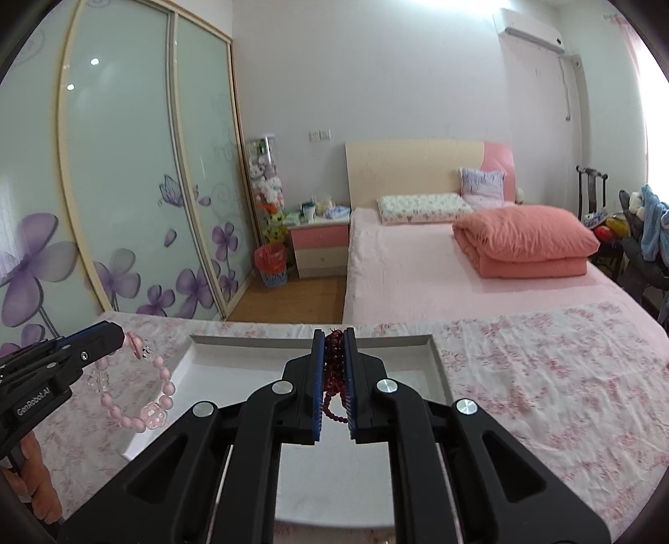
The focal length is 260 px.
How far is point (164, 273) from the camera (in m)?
1.165
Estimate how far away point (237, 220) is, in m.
1.969
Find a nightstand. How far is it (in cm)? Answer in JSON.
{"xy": [319, 242], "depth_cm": 195.5}
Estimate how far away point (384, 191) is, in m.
2.000
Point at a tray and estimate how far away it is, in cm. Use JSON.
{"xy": [335, 482], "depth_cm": 16.8}
